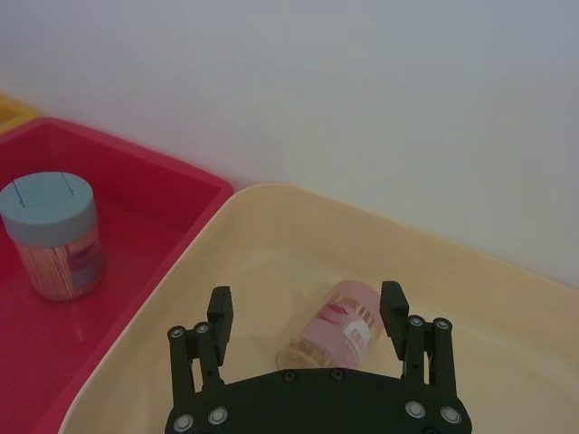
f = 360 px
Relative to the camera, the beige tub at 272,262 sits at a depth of 12.6 inches.
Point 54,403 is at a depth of 5.8 inches.
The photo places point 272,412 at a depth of 3.8 inches.
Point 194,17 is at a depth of 9.5 inches.
